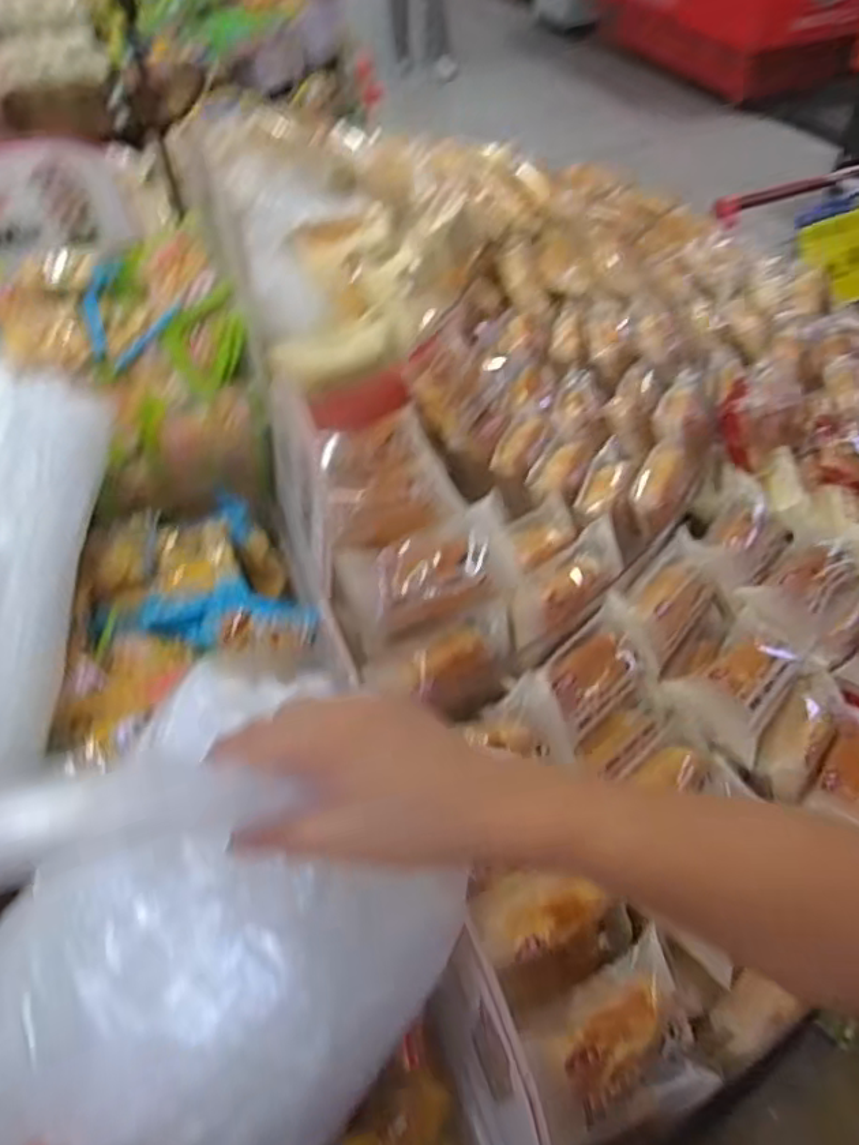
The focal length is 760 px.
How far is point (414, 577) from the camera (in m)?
0.612
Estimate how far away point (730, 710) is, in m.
0.629
